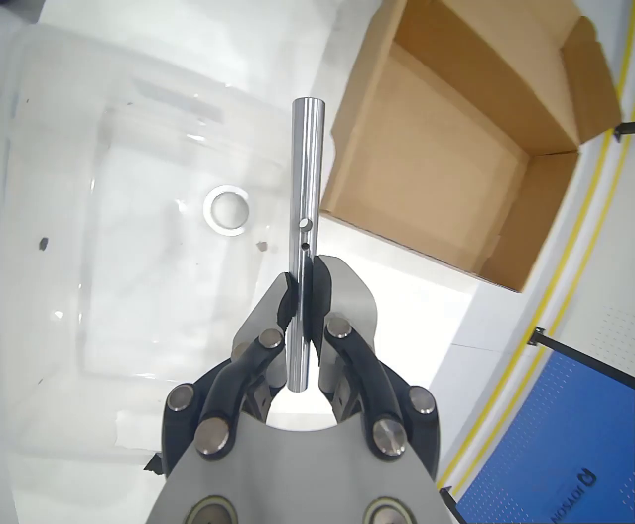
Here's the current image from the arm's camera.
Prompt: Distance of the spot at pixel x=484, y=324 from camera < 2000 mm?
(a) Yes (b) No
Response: a

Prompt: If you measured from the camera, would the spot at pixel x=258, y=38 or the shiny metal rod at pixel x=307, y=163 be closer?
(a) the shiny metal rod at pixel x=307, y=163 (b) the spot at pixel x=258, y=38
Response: a

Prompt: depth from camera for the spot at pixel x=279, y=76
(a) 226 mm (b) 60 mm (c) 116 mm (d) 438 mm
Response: a

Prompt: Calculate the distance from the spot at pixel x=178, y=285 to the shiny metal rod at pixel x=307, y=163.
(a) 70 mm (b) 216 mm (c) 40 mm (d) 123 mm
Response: b

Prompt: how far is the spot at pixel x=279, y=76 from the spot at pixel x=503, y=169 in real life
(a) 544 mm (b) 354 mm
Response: b

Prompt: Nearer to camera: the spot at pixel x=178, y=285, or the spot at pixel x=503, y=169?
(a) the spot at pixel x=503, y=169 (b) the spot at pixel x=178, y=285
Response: b

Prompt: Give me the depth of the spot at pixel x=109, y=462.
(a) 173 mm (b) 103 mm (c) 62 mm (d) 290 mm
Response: d

